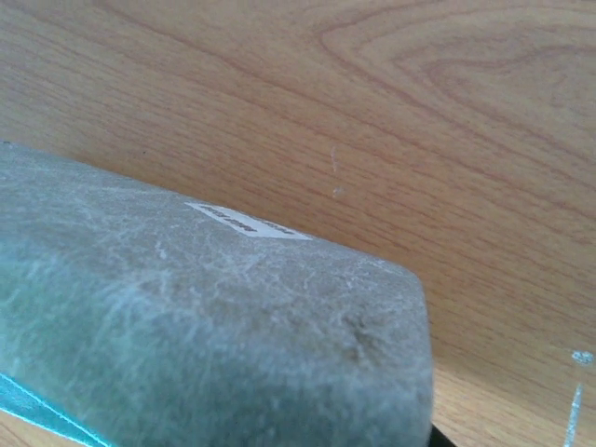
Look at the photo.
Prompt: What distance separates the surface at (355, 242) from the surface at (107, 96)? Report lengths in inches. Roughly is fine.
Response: 4 inches

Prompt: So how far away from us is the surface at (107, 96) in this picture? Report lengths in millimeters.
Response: 136 millimeters

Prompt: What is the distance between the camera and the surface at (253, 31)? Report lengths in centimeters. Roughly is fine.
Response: 12 centimeters

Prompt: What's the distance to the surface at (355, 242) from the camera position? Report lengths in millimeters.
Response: 111 millimeters

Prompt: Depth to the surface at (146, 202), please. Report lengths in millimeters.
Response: 95 millimeters

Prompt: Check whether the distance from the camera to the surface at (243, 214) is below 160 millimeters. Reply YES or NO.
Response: YES

